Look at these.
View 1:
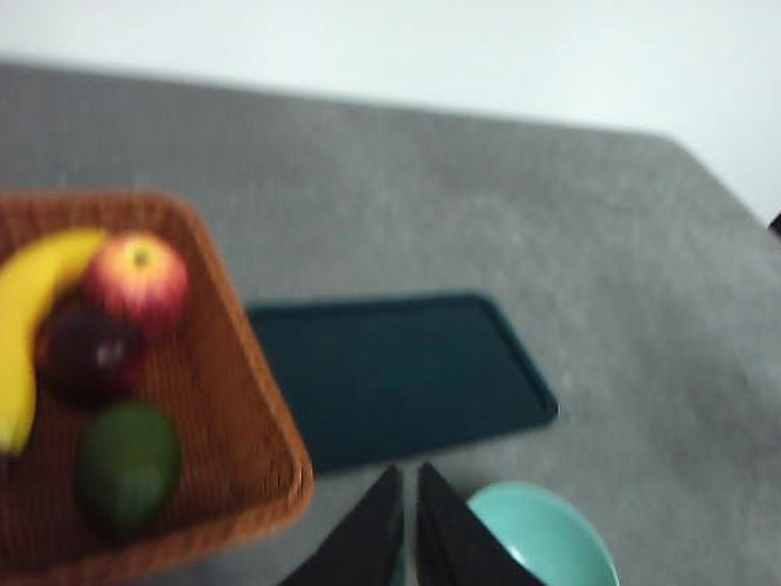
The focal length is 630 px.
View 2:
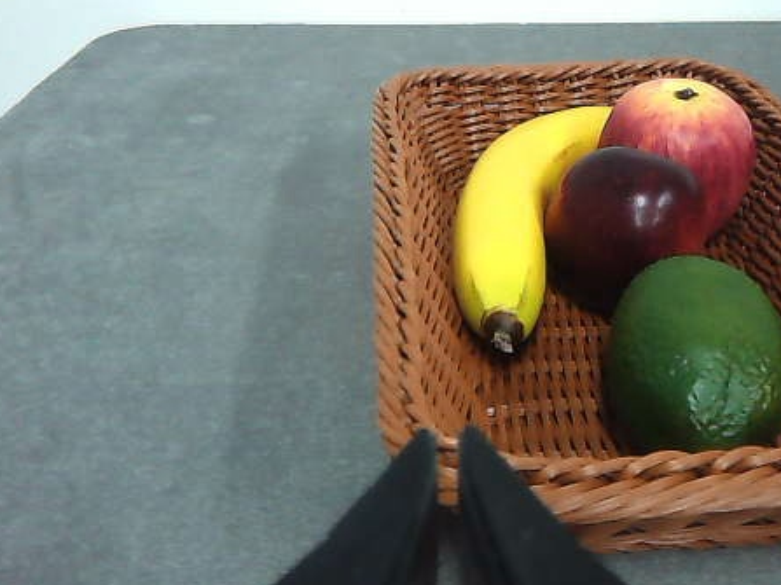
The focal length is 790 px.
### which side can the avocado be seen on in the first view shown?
left

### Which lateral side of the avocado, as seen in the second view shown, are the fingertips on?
left

